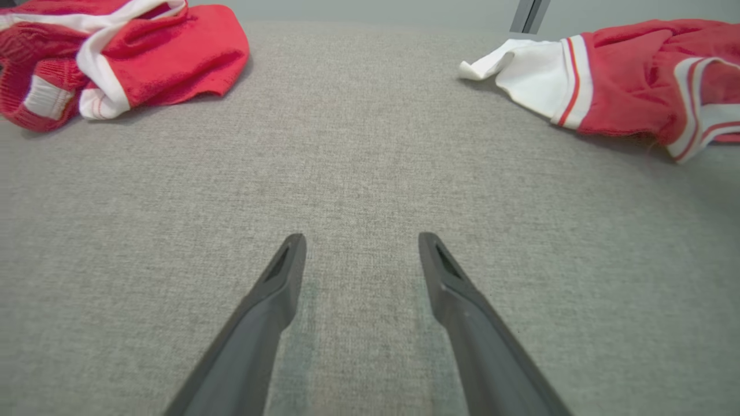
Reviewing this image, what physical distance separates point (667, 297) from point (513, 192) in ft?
0.272

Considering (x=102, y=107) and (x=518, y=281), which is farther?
(x=102, y=107)

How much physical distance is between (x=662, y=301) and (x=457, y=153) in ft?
0.395

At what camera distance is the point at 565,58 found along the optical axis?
186 millimetres

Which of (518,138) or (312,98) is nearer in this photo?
(518,138)

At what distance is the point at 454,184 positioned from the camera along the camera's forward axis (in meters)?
0.154

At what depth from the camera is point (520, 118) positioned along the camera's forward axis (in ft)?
0.627

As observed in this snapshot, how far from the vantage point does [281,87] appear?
0.690 feet

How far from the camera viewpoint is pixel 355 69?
0.232 m

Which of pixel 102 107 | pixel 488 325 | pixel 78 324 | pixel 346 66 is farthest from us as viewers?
pixel 346 66

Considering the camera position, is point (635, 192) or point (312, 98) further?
point (312, 98)

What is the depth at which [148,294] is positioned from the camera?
118 mm

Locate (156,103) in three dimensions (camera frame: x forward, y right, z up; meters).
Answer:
(0.194, -0.151, 0.083)

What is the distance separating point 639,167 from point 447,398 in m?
0.179

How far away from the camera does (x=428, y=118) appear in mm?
188

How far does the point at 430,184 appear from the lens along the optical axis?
153mm

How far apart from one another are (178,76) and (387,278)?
0.198 meters

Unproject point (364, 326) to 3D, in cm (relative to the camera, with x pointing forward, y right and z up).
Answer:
(11.4, -0.2, -4.3)

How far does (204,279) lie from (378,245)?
0.078 m

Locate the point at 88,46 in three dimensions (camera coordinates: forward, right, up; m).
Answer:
(0.168, -0.179, 0.111)

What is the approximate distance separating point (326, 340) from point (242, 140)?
129mm

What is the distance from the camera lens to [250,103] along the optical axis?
0.196 m

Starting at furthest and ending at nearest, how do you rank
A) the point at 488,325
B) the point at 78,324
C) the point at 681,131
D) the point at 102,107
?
1. the point at 102,107
2. the point at 681,131
3. the point at 78,324
4. the point at 488,325
